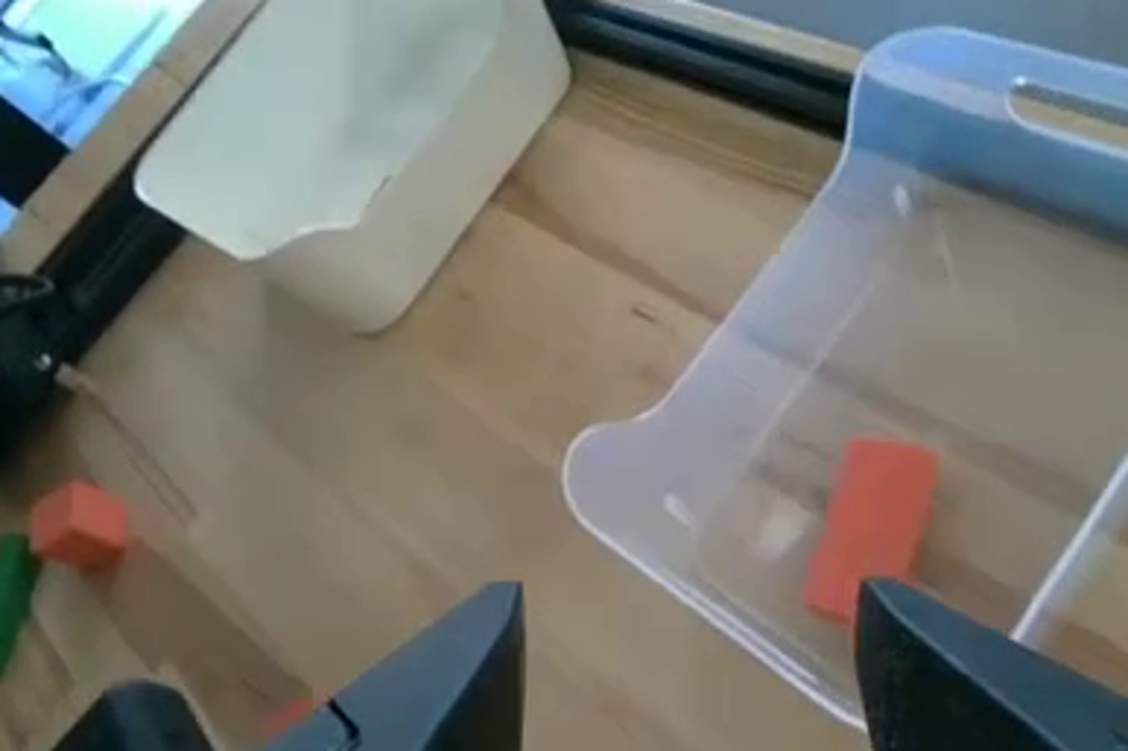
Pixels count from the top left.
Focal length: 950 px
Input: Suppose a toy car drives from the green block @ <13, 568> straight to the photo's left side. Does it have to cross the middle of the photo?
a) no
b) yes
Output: a
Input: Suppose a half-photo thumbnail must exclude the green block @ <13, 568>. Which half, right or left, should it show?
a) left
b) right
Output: b
